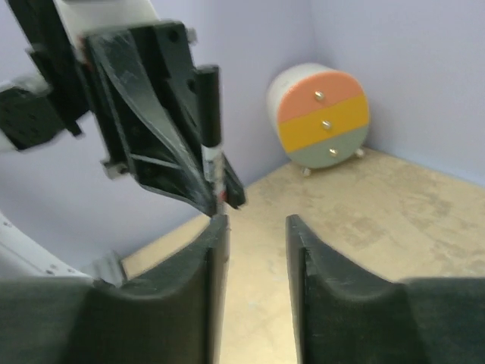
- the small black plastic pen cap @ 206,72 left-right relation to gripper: Left
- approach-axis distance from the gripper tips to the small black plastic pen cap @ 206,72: 44 millimetres
